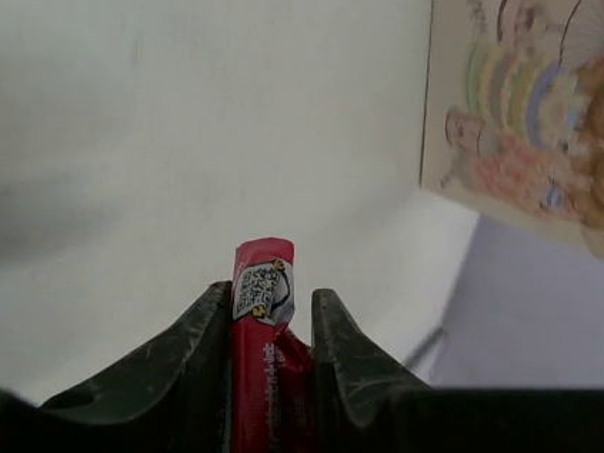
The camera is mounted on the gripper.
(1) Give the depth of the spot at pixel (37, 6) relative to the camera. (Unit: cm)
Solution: Estimated at 13.3 cm.
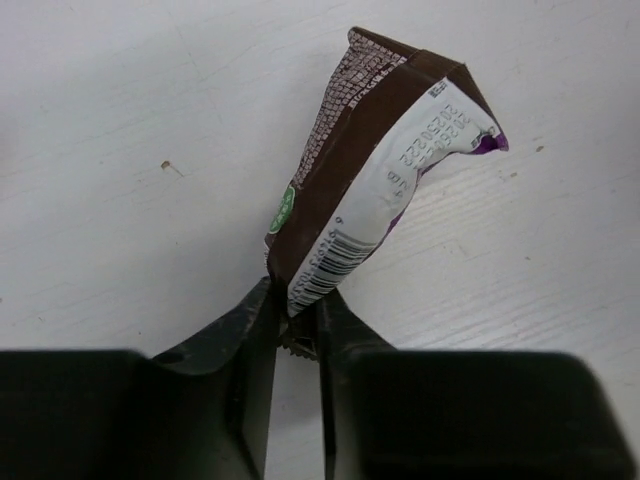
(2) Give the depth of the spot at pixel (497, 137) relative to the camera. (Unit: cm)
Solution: Estimated at 10.4 cm.
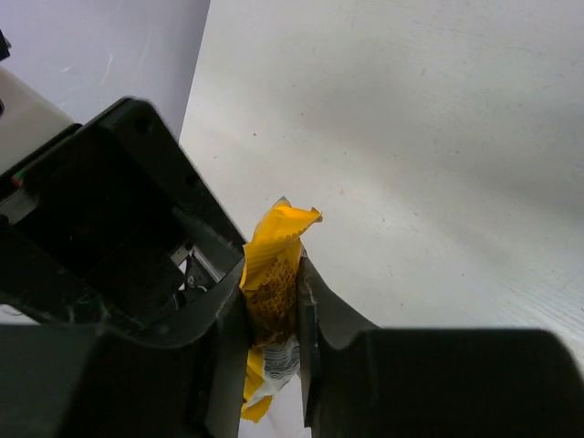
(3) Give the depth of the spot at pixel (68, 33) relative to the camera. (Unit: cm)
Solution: Estimated at 59.0 cm.
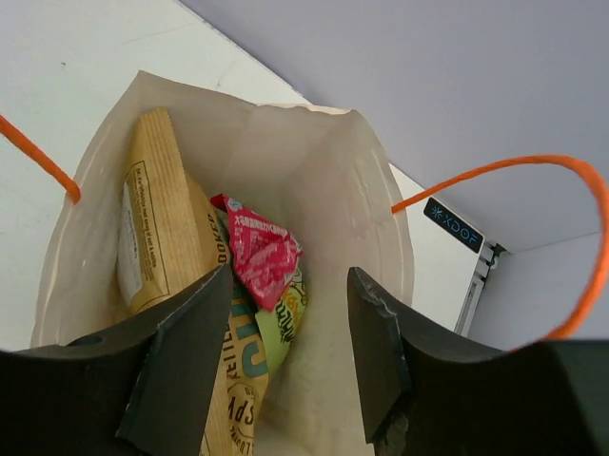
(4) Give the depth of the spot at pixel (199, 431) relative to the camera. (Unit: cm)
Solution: Estimated at 10.7 cm.
